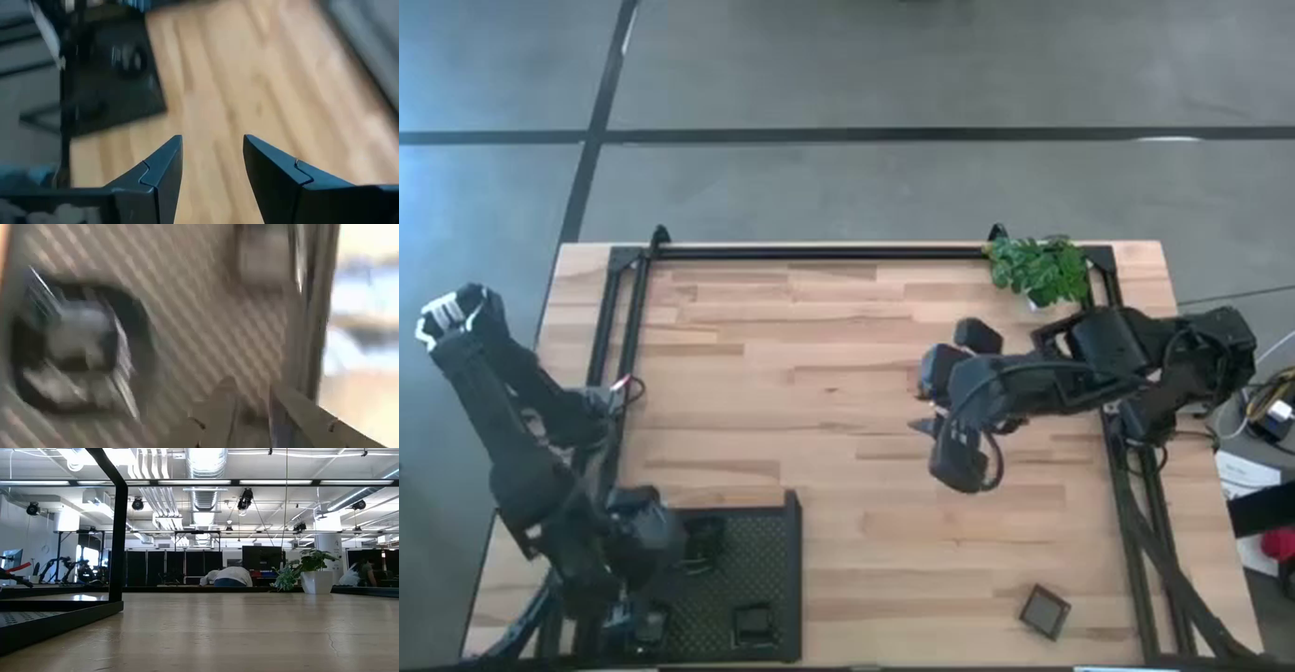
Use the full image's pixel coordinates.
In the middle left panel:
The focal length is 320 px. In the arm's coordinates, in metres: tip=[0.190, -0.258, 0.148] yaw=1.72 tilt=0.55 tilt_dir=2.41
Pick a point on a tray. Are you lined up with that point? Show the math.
Tray: pixel (177, 305)
Going straight down, the gripper lands at: (162, 362)
Offset right in the image ≈ 0.013 m
Offset up in the image ≈ 0.044 m
Image right, in the arm's axes = (cos(yaw), sin(yaw)) = (cos(1.72), sin(1.72)) = (-0.149, 0.989)
Image up, in the arm's axes = (-sin(yaw), cos(yaw)) = (-0.989, -0.149)
Move = offset right · image right + offset up · image up = 0.013 · (-0.149, 0.989) + 0.044 · (-0.989, -0.149) = (-0.045, 0.006) m
Goal = tip + move = (0.190, -0.258) + (-0.045, 0.006) = (0.145, -0.252) m
Length of the move = √((-0.045)² + 0.006²) = 0.045 m
Lined up (within 0.02 m)? 0.045 ≥ 0.02, so no
